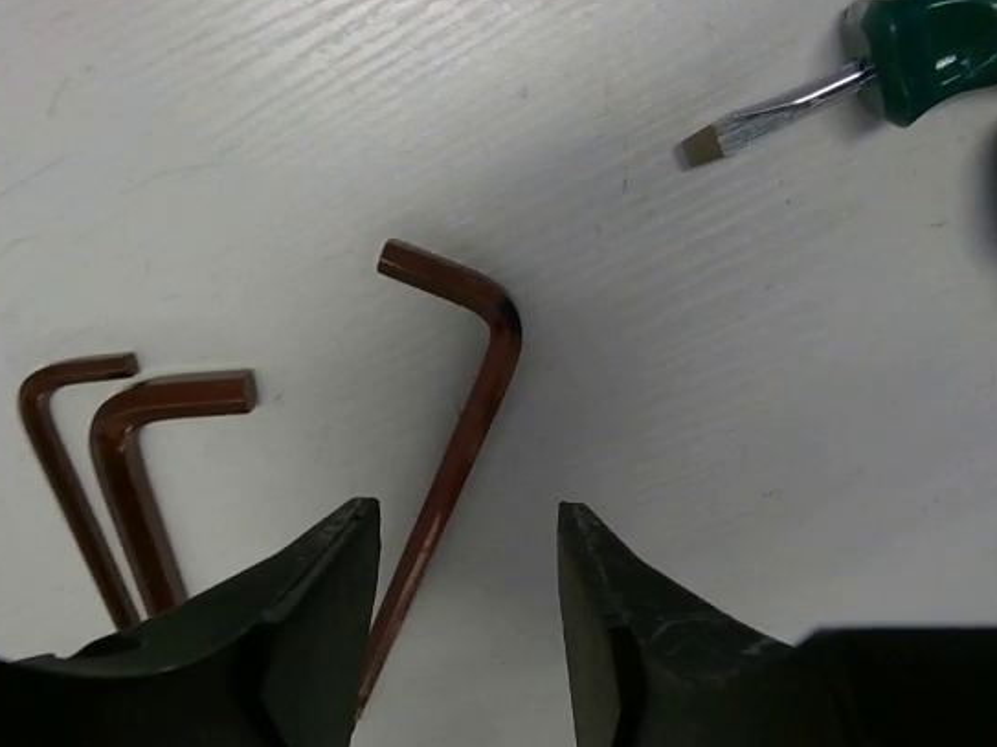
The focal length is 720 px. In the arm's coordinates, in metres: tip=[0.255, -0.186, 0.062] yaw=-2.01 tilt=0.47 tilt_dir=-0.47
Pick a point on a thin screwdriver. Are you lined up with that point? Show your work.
Thin screwdriver: pixel (931, 44)
Going straight down, the gripper lands at: (470, 432)
Error right in the image ≈ 0.088 m
Error up in the image ≈ 0.088 m
Image right, in the arm's axes = (cos(yaw), sin(yaw)) = (cos(-2.01), sin(-2.01)) = (-0.425, -0.905)
Image up, in the arm's axes = (-sin(yaw), cos(yaw)) = (0.905, -0.425)
Move = error right × image right + error up × image up = 0.088 × (-0.425, -0.905) + 0.088 × (0.905, -0.425) = (0.042, -0.117) m
Goal = tip + move = (0.255, -0.186) + (0.042, -0.117) = (0.297, -0.303) m
Length of the move = √(0.042² + (-0.117)²) = 0.124 m
Lined up (within 0.02 m)? 0.124 ≥ 0.02, so no
